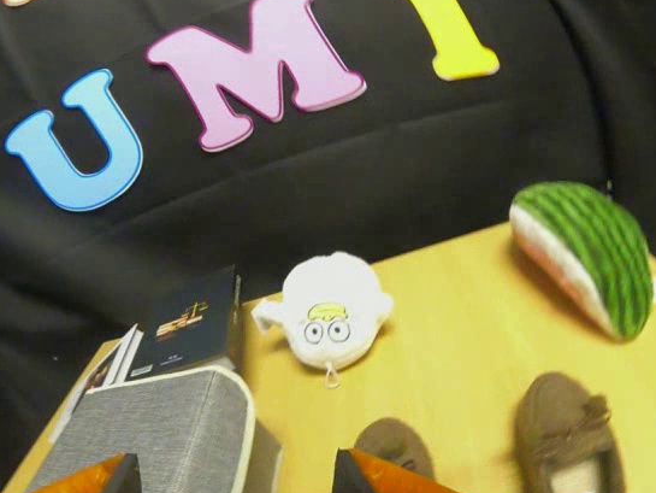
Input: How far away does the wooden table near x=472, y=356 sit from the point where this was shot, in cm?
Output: 46.4
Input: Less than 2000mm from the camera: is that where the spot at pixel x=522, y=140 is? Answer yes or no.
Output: yes
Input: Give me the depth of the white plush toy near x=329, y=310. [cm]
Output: 50.6
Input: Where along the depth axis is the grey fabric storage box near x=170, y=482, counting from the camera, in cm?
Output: 21.3
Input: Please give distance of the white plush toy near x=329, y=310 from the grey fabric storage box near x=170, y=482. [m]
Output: 0.326
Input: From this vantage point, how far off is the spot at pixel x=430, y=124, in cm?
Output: 76.0
